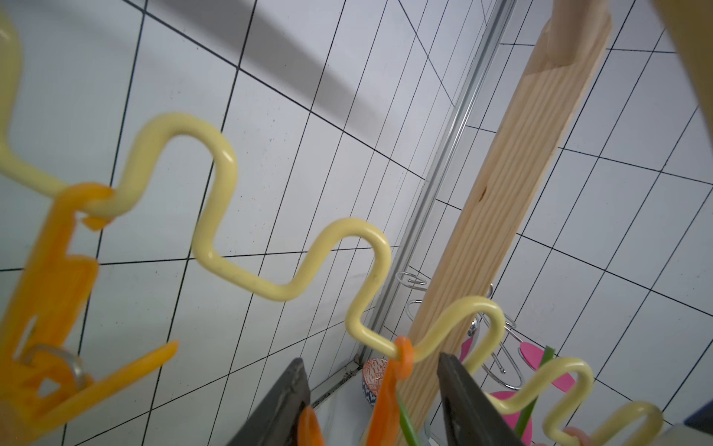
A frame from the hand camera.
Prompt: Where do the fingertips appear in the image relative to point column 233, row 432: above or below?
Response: In the image, the fingertips are above point column 233, row 432.

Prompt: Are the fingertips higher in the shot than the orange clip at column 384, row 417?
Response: Yes.

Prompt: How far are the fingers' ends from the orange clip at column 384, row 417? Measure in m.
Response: Something like 0.016 metres.

